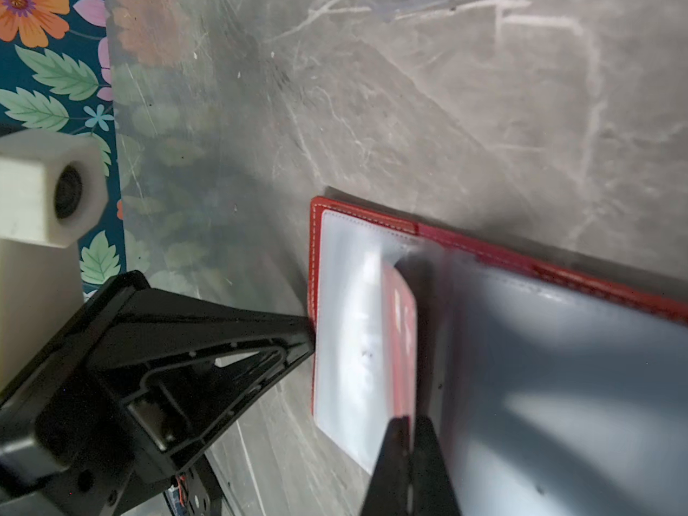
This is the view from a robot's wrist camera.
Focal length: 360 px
### Camera distance of the spot at column 331, row 206?
around 15.6 centimeters

### Camera distance of the spot at column 133, row 112?
around 42.0 centimeters

### Camera distance of the spot at column 113, row 386?
around 15.5 centimeters

### Camera distance of the spot at column 393, row 186?
around 12.7 centimeters

